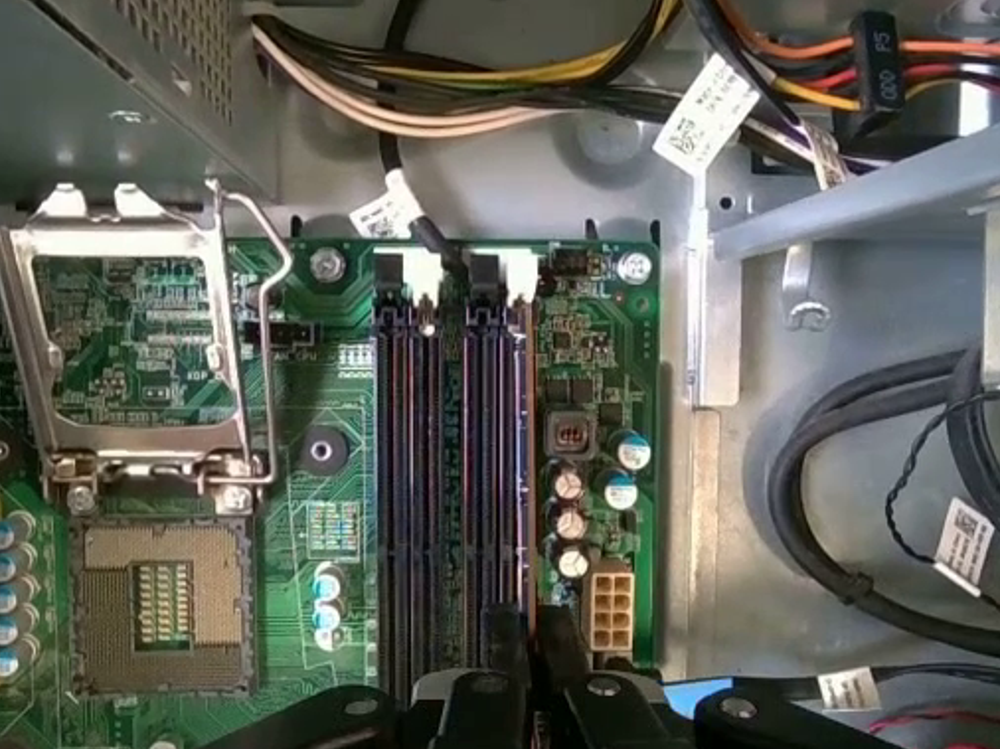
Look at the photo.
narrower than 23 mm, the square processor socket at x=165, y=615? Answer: no
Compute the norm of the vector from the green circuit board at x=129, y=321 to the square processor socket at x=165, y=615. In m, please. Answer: roughly 0.070 m
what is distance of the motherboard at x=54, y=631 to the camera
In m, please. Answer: That's 0.184 m.
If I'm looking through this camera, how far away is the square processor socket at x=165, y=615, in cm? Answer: Roughly 18.4 cm.
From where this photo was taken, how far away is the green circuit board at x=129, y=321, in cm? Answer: Close to 18.1 cm.
